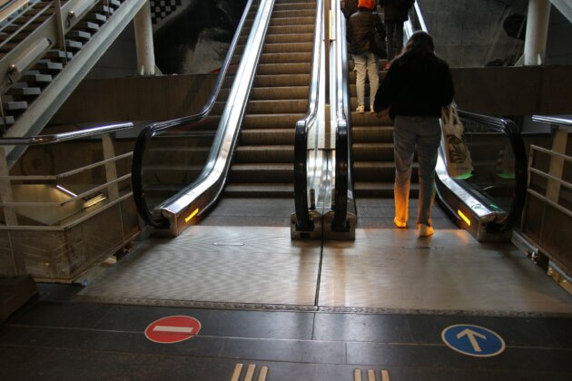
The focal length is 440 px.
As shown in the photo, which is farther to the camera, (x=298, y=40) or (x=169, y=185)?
(x=298, y=40)

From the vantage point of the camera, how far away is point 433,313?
248 cm

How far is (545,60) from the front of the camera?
8859 mm

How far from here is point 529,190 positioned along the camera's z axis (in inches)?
131

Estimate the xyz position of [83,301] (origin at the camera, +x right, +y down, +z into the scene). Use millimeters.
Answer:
(-1243, 684, 2715)

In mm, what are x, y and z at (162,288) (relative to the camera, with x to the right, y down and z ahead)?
(-800, 636, 2848)

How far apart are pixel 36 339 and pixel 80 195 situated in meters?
0.95

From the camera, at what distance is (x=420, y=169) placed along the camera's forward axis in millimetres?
3541

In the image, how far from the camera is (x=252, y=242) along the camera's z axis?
3.61m

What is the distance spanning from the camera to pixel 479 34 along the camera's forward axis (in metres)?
10.6

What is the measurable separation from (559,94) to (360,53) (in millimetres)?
4100

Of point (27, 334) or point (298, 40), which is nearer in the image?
point (27, 334)

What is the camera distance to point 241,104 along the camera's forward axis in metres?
6.22

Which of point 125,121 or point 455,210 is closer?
point 455,210

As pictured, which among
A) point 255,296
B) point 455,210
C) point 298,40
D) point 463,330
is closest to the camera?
point 463,330

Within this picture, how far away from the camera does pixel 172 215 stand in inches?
149

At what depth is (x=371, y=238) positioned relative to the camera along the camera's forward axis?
144 inches

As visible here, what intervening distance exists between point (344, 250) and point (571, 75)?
6320 millimetres

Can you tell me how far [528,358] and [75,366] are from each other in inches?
84.3

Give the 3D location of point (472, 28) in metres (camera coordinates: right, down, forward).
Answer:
(4.49, -3.90, 10.62)

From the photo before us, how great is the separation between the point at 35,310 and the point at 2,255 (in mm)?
485

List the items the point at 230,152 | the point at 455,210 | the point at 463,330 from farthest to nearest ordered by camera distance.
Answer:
the point at 230,152, the point at 455,210, the point at 463,330

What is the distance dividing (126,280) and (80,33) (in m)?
4.81
